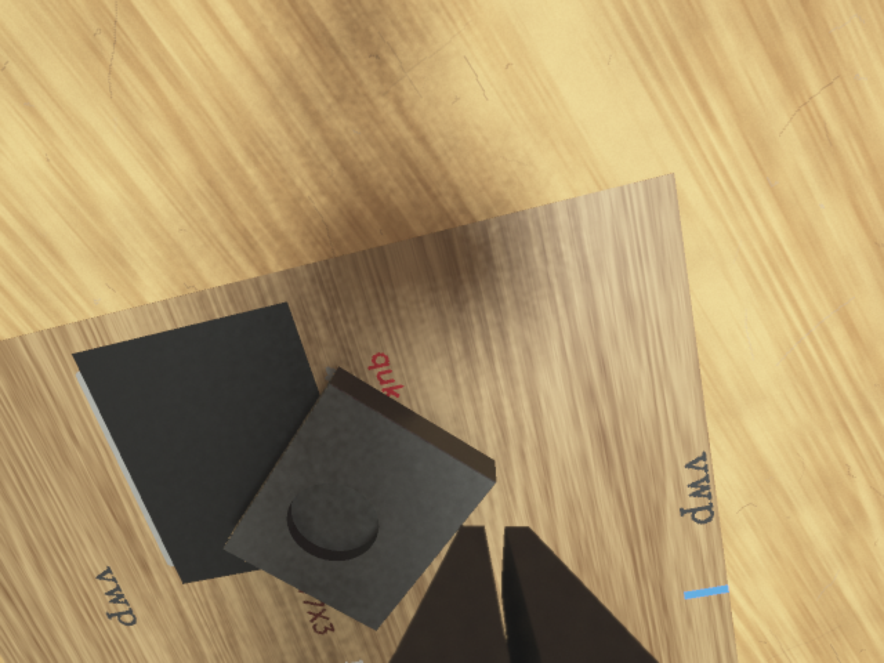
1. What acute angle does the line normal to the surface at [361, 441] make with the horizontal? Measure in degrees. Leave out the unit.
90
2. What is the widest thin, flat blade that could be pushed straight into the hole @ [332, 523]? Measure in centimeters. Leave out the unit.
4.6
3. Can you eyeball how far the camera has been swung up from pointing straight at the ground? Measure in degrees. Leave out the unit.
20
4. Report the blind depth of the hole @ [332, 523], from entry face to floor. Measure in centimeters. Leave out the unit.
0.8
